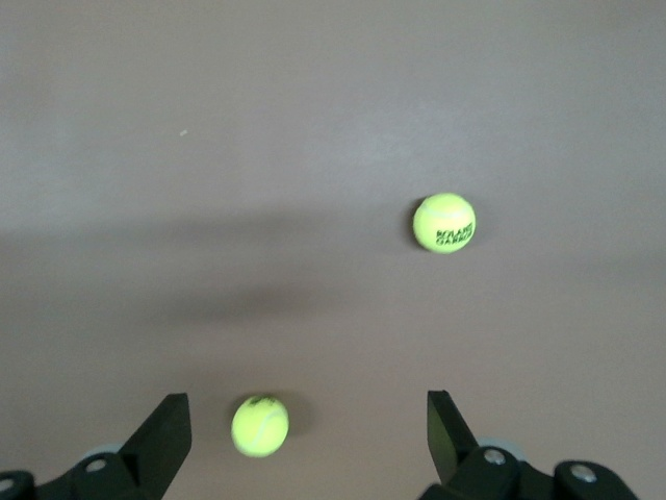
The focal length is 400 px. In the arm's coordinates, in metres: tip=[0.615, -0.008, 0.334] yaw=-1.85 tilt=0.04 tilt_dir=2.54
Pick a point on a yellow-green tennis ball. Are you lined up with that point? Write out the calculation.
Yellow-green tennis ball: pixel (444, 219)
Spot straight below the gripper: (327, 258)
Gap right in the image ≈ 0.130 m
Gap up in the image ≈ 0.052 m
Image right, in the arm's axes = (cos(yaw), sin(yaw)) = (cos(-1.85), sin(-1.85)) = (-0.276, -0.961)
Image up, in the arm's axes = (-sin(yaw), cos(yaw)) = (0.961, -0.276)
Move = gap right * image right + gap up * image up = 0.130 * (-0.276, -0.961) + 0.052 * (0.961, -0.276) = (0.014, -0.139) m
Goal = tip + move = (0.615, -0.008) + (0.014, -0.139) = (0.629, -0.147) m
Length of the move = sqrt(0.014^2 + (-0.139)^2) = 0.140 m
Lined up (within 0.02 m)? 0.140 >= 0.02, so no
